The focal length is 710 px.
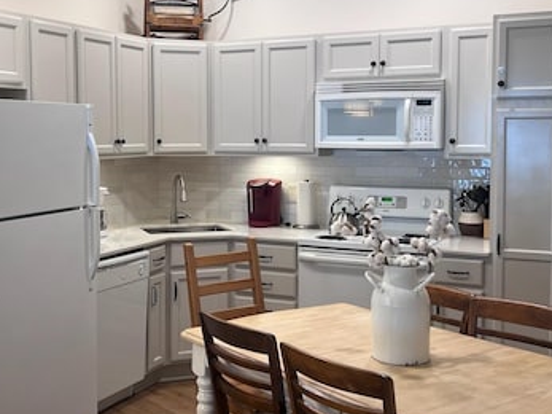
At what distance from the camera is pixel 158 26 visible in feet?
15.6

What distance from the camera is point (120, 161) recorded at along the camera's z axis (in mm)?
4783

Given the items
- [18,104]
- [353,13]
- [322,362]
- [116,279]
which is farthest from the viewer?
[353,13]

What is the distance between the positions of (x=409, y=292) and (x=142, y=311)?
2172 millimetres

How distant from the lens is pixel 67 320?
3.34 meters

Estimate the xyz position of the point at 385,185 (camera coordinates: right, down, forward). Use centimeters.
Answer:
(71, -14, 468)

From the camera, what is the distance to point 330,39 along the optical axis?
175 inches

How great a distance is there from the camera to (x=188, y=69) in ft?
15.4

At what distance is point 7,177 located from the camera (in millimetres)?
2959

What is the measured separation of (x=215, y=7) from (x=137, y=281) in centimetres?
214

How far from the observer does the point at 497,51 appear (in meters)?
3.81

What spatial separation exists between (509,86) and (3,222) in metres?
2.61

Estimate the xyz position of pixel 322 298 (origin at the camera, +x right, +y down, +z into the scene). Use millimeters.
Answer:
(270, 542, 4290)

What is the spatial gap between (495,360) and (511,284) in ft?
4.95

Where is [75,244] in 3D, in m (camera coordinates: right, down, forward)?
(-0.96, 0.18, 3.37)

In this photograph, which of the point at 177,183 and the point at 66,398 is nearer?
the point at 66,398

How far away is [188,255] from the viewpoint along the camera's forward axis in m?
3.08

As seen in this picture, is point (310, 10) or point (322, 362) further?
point (310, 10)

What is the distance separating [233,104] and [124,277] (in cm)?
143

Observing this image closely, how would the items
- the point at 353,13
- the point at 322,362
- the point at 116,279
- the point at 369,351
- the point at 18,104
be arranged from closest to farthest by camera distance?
the point at 322,362 → the point at 369,351 → the point at 18,104 → the point at 116,279 → the point at 353,13

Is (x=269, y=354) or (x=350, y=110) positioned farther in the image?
(x=350, y=110)

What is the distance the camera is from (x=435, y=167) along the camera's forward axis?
14.9ft

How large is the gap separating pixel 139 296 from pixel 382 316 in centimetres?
205
